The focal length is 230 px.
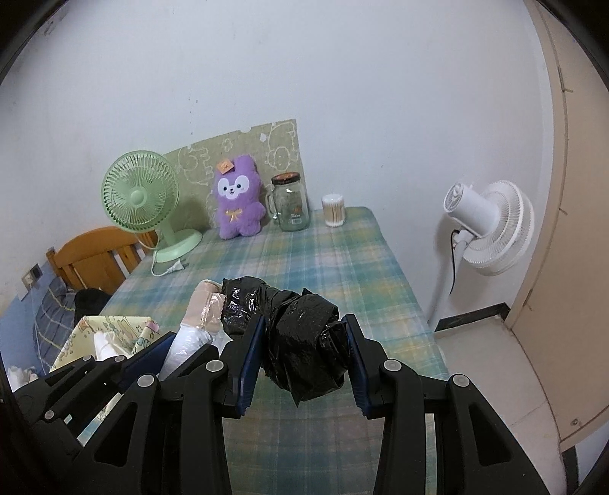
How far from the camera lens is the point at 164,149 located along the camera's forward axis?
0.567m

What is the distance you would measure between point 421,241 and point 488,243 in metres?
0.270

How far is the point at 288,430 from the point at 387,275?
29.7 centimetres

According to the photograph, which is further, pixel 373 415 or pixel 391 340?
pixel 391 340

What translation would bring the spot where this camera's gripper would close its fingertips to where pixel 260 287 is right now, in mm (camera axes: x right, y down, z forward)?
(-25, -22, 4)

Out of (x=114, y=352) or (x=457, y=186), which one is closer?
(x=114, y=352)

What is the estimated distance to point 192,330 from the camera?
5.18 inches

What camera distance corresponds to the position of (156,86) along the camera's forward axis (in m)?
0.444

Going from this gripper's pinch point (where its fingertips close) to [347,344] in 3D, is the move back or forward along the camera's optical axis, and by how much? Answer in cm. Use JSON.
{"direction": "back", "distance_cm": 3.3}

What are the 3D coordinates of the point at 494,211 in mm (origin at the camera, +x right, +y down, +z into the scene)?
(510, -134, 460)

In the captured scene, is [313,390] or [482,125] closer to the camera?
[313,390]

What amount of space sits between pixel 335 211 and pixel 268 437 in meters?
0.490

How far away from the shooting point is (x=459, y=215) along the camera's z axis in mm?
498

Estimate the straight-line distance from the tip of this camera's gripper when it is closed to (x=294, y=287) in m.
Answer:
0.281

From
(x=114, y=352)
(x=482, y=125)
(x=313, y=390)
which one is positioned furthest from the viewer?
(x=482, y=125)

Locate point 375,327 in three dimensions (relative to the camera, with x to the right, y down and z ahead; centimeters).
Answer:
(10.0, 9.1, 30.7)

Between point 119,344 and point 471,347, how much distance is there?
4.391 feet

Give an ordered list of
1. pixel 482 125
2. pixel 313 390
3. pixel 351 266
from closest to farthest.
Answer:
pixel 313 390 → pixel 351 266 → pixel 482 125

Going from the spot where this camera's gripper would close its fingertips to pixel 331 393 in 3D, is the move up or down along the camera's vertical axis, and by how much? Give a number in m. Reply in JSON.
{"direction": "down", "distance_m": 0.114}

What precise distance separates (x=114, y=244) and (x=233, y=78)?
2.456ft

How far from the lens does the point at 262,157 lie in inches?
23.60

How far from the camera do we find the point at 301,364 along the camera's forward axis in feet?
0.307

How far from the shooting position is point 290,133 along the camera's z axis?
56.4 centimetres

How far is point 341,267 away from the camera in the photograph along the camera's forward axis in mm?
435

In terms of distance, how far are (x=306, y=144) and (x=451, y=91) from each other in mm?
490

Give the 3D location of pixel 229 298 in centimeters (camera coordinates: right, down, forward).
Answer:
(-4.3, 2.2, 13.3)

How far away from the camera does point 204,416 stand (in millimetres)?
52
